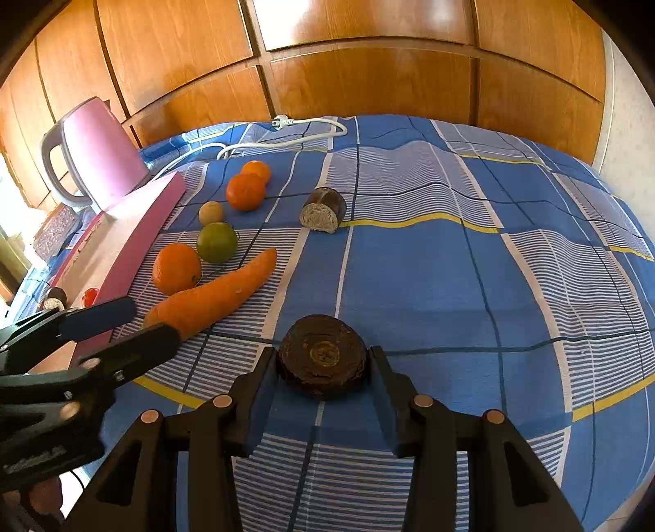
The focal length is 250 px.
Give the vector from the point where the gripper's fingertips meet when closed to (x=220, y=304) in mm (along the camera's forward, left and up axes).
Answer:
(16, 63, 24)

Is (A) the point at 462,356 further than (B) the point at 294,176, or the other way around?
(B) the point at 294,176

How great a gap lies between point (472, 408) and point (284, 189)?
24.9 cm

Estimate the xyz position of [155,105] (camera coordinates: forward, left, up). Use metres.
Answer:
(0.373, 0.384, 0.414)

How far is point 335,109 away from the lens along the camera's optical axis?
0.388 meters

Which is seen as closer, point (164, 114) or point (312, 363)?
point (312, 363)

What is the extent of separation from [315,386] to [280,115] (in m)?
0.485

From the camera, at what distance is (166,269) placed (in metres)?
0.153

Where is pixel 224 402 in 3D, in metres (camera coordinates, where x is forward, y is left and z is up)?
(0.075, 0.033, -0.040)

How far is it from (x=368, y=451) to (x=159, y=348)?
106 mm

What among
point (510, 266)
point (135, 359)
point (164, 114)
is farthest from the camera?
point (164, 114)

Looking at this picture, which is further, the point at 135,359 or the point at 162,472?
the point at 135,359

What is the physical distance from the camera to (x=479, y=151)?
263mm

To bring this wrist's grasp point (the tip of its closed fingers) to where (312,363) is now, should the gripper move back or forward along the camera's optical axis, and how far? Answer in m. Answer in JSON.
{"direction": "back", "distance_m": 0.025}

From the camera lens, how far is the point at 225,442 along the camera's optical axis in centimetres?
6.1

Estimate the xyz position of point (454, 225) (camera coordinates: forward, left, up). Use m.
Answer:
(0.176, -0.105, 0.047)

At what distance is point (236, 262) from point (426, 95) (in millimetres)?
440

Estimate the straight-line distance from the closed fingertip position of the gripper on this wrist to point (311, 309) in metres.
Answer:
0.030

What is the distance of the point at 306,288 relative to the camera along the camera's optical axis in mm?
159

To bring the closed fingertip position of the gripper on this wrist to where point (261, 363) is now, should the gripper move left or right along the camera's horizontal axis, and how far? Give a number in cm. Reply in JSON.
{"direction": "left", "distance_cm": 2.7}

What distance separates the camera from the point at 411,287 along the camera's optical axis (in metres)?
0.147

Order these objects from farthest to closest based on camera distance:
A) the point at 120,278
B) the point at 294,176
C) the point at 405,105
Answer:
the point at 405,105
the point at 294,176
the point at 120,278

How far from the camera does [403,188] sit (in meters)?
0.217

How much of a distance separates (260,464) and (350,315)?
3.68 inches

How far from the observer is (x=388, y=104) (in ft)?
1.190

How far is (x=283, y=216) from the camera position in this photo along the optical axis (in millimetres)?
219

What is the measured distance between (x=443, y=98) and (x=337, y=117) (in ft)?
0.673
